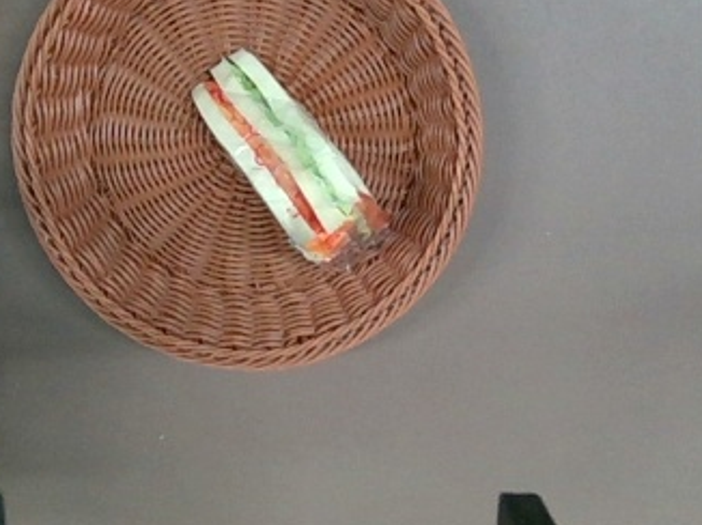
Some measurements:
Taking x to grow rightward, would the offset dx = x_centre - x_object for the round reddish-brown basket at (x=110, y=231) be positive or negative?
positive
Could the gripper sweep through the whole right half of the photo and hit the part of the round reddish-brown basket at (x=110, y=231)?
no
